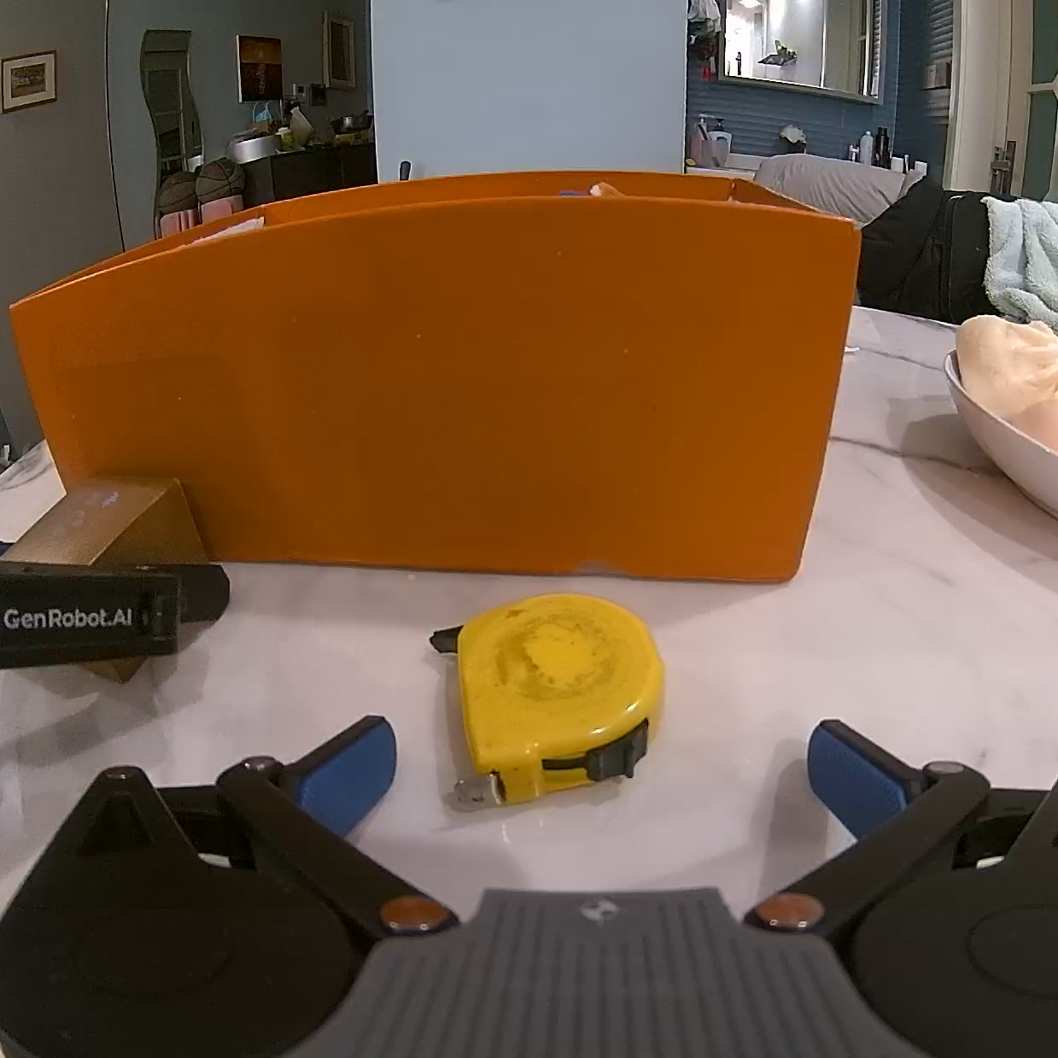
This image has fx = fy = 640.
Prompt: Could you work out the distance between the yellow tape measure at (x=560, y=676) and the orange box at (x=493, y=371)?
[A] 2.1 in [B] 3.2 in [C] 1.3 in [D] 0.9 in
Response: [B] 3.2 in

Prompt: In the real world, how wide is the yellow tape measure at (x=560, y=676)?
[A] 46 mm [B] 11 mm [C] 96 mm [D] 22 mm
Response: [A] 46 mm

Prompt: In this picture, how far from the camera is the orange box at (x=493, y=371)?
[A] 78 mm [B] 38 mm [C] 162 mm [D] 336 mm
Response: [C] 162 mm

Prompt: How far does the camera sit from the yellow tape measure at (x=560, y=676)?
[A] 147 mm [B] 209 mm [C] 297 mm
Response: [A] 147 mm

